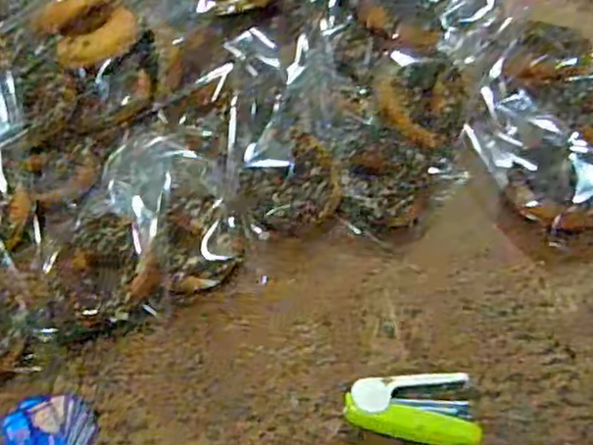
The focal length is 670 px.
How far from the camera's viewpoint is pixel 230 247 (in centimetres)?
54.6

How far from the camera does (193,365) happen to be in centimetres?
48.4

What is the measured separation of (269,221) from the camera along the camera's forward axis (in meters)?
0.564

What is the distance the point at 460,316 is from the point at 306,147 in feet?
0.597

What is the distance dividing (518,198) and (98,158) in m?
0.369

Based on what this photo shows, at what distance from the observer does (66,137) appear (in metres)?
0.590

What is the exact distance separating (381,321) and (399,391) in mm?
73

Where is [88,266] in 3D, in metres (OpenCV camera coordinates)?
(-0.162, 0.034, 0.510)

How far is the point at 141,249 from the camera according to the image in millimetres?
511

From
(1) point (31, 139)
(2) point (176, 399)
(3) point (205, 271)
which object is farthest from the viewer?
(1) point (31, 139)

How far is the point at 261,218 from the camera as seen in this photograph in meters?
0.567

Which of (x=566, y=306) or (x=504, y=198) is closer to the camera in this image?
(x=566, y=306)

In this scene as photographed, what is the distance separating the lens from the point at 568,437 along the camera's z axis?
18.25 inches

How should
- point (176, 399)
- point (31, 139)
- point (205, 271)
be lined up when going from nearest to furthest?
point (176, 399)
point (205, 271)
point (31, 139)

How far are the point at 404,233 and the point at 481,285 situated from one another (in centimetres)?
7.5

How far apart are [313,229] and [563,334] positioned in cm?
20.5

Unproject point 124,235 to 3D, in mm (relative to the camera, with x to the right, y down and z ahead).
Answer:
(-135, 10, 518)

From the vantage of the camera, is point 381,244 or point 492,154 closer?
point 381,244

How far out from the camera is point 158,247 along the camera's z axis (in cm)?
51.9

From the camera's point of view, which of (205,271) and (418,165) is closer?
(205,271)

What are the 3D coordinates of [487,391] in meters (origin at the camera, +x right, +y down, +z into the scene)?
(0.134, 0.120, 0.484)

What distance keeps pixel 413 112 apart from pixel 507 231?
5.20 inches

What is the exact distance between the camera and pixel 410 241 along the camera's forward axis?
572 mm
